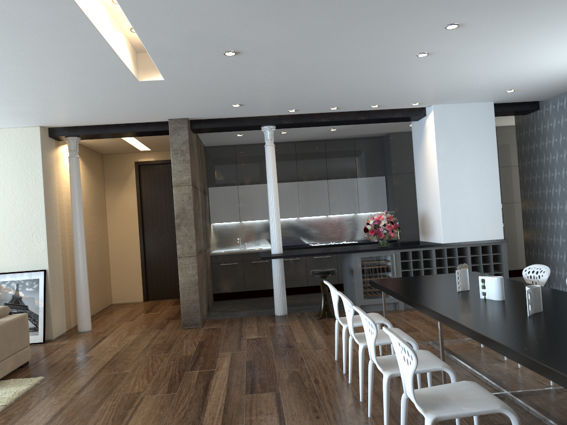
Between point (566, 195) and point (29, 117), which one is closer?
point (29, 117)

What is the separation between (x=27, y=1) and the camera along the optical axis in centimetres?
322

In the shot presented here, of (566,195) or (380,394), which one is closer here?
(380,394)

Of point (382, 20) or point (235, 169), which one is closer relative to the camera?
point (382, 20)

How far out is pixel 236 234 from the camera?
10.1m

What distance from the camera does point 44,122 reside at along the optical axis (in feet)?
21.9

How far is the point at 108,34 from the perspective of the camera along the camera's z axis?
4049 mm

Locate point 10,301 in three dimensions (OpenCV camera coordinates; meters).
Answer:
(-3.74, 1.22, 6.73)

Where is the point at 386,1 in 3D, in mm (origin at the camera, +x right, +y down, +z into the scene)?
(750, -1543, 3586)

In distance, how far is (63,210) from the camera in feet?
24.7

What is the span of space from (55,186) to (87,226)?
1452 millimetres

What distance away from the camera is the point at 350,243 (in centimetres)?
949

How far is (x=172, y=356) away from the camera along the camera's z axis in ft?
18.2

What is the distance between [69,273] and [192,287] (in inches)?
83.6

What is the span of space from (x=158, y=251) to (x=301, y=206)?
3.02m

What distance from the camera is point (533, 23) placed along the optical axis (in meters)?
4.23

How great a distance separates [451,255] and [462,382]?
16.2 feet

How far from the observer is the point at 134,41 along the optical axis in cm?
481

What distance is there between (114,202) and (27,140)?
3.05 meters

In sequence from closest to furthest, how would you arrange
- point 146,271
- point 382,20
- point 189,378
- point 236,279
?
point 382,20
point 189,378
point 236,279
point 146,271

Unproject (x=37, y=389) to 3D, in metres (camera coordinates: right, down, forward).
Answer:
(-2.34, 1.69, 4.67)

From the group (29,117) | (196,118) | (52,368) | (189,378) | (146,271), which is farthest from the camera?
(146,271)

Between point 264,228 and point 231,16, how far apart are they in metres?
6.70
